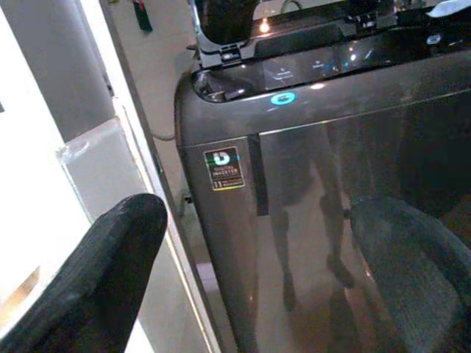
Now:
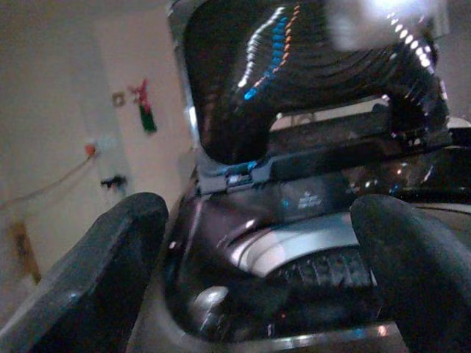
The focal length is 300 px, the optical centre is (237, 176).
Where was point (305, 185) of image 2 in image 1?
[281, 62]
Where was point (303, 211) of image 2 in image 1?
[280, 83]
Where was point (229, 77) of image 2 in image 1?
out of view
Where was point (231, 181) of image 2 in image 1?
[225, 57]
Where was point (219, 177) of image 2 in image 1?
[216, 55]
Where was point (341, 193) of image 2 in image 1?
[309, 69]
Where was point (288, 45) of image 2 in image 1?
out of view
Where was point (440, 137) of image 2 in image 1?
[388, 19]
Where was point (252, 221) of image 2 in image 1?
[241, 90]
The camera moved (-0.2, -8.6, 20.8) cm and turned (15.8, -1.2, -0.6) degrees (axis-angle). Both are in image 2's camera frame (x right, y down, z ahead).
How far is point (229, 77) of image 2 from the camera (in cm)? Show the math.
Same point in image 1: out of view, so can't triangulate
Depth ≈ 49.2 cm
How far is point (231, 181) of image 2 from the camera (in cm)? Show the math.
Same point in image 1: (225, 57)
Lens distortion: small
Corrected for the turn = (225, 57) rotated by (-15.8, 1.2, 0.6) degrees = (233, 145)
Parallax in y = 145 - 181 = -36 px
Pixels from centre = 145 - 176 = -31 px
Depth = (focal length · move down - pixels from centre · move ahead) / parallax = (300 · (-8.6) - (-31) · 20.8) / (-36) = (-2580 - (-644.8)) / (-36) = -1935.2 / (-36) = 53.8 cm
